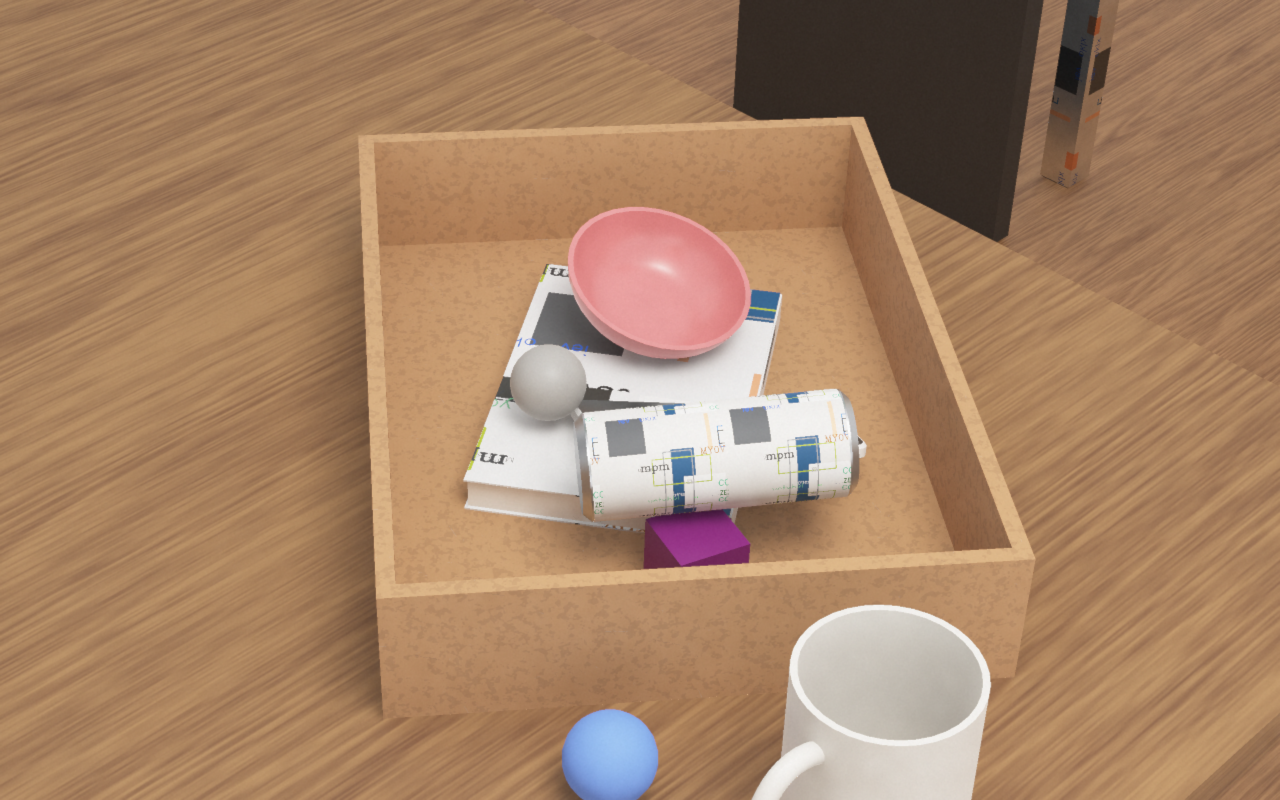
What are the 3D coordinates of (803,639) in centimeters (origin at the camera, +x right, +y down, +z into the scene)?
(6.9, 10.1, 94.3)

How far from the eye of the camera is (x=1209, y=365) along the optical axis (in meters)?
1.278

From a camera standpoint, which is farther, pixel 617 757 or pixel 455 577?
pixel 455 577

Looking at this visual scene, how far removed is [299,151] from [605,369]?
1.067ft

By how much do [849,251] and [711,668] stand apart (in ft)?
1.277

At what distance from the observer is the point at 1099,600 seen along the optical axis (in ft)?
3.665

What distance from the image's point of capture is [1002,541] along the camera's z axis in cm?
104.8

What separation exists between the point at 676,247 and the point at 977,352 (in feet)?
0.599

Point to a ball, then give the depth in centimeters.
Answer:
(609, 756), 97.3 centimeters

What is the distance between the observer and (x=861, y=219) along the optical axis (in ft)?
4.330

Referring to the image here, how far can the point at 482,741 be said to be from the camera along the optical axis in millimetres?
1029

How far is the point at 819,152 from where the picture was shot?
1343 mm

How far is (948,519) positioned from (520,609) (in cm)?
25.6

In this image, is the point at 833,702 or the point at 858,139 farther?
the point at 858,139

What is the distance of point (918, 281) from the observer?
1204 mm

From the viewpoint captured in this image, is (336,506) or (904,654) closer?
(904,654)

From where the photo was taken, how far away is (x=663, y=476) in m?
1.065

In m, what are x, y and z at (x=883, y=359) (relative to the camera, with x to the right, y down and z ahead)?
(0.138, -0.023, 1.269)
